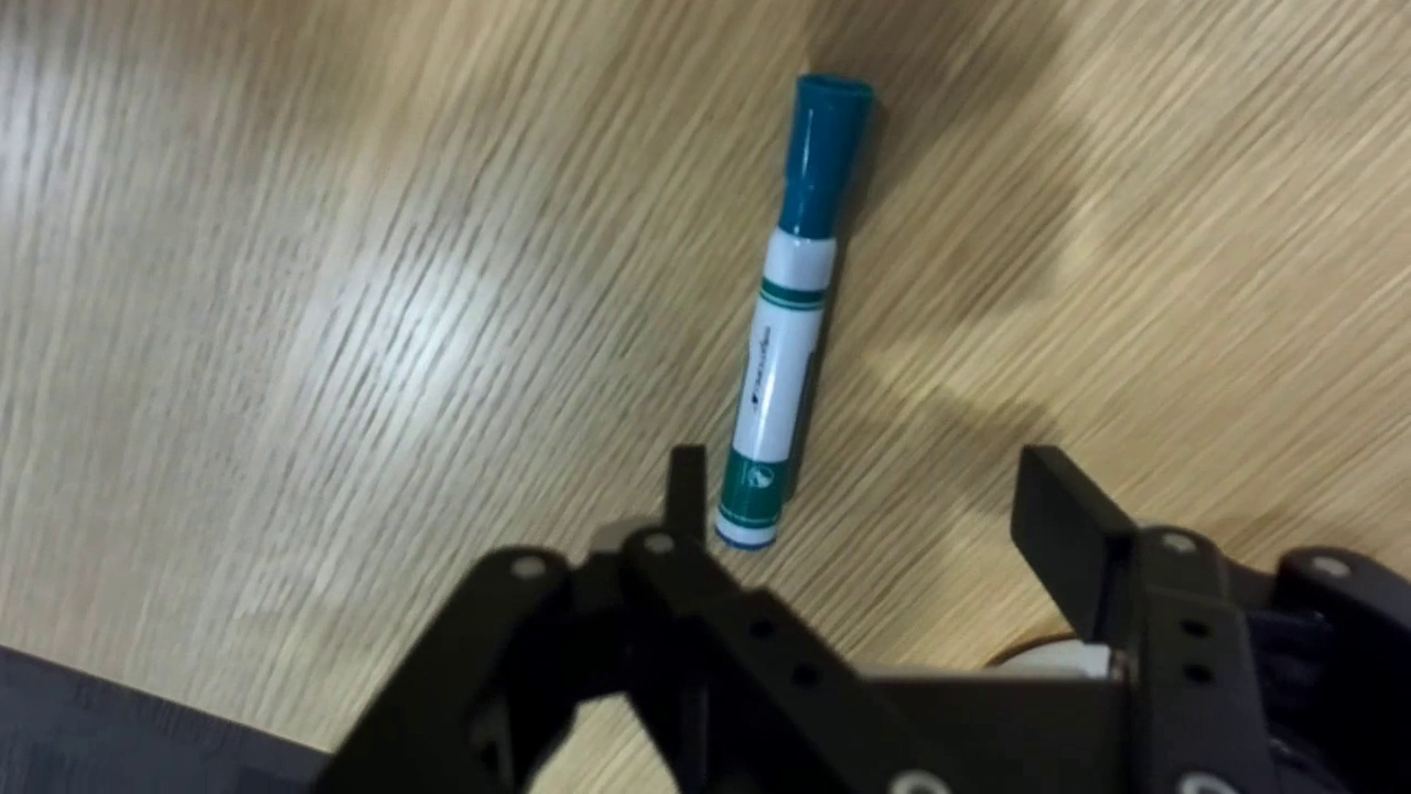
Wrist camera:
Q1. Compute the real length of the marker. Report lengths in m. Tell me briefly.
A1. In the real world, the longest dimension of the marker is about 0.131 m.

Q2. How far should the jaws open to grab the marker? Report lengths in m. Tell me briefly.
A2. Width-wise, the marker comes in at 0.017 m.

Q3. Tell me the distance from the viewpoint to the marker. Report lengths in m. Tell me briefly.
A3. Along the camera's viewing axis, the marker is 0.177 m out.

